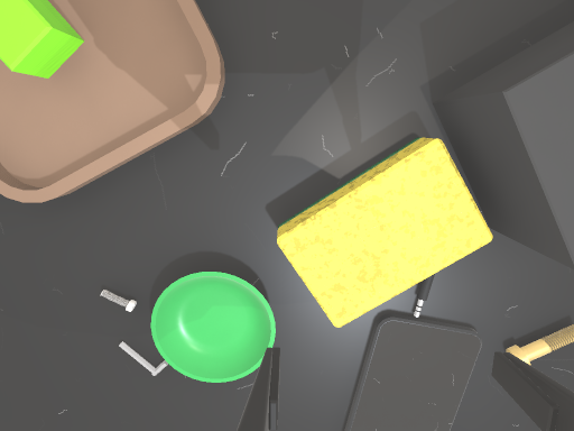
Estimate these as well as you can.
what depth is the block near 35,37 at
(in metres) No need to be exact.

0.17 metres

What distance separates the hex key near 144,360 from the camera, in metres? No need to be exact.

0.25 metres

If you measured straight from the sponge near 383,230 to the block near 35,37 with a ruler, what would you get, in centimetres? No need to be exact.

21 centimetres

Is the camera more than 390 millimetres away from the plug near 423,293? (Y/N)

N

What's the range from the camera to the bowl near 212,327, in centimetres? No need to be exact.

25 centimetres

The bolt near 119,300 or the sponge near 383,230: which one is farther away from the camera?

the bolt

